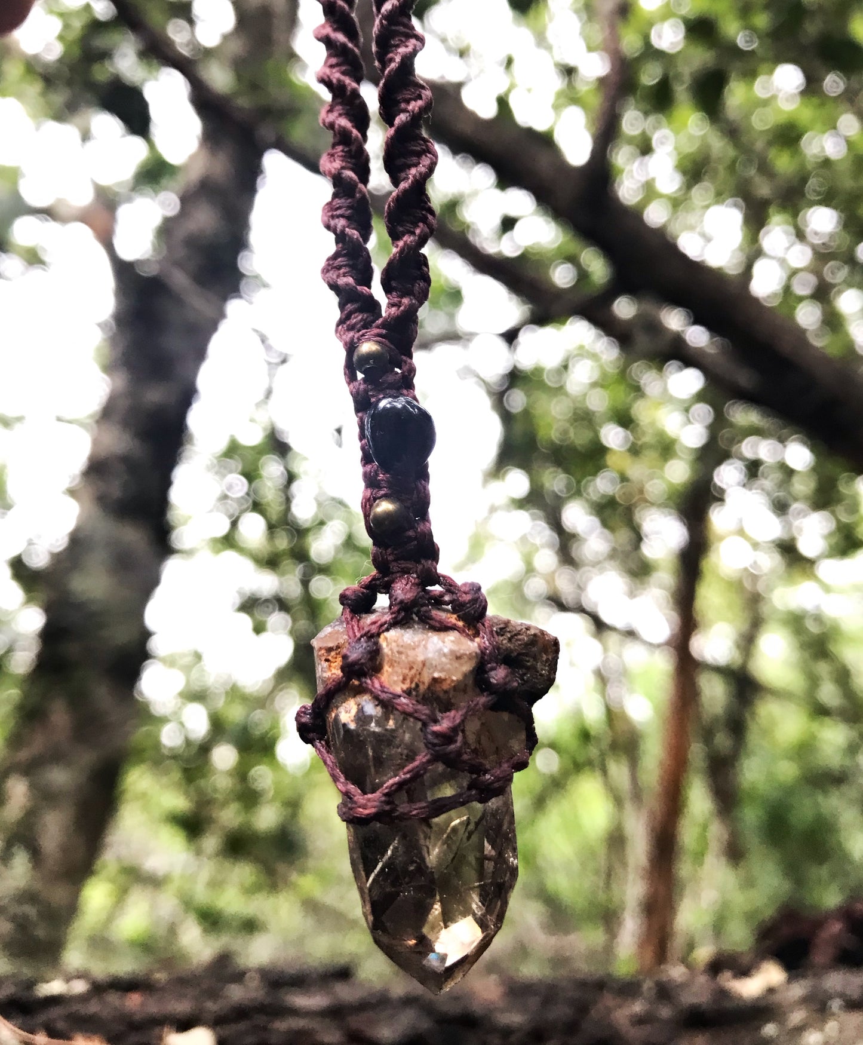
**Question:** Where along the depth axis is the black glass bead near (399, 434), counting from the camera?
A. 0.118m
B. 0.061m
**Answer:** A

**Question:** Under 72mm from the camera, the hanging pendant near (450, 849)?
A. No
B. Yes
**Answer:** A

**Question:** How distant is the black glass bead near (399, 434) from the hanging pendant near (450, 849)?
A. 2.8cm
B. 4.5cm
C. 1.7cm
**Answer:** B

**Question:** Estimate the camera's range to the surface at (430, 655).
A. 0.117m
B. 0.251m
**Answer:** A

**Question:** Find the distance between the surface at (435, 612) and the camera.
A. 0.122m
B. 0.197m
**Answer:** A

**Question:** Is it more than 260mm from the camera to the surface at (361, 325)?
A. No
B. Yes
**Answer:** A

